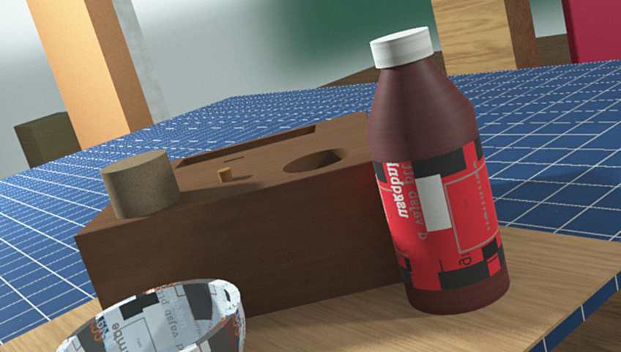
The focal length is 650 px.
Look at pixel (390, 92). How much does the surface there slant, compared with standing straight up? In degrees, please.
29°

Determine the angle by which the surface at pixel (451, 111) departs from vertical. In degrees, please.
29°

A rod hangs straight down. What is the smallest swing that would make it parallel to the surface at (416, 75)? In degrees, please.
29°

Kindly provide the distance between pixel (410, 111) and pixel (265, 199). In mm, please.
109 millimetres

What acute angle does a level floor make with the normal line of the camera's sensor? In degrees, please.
15°

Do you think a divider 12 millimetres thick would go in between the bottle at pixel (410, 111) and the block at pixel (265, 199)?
no

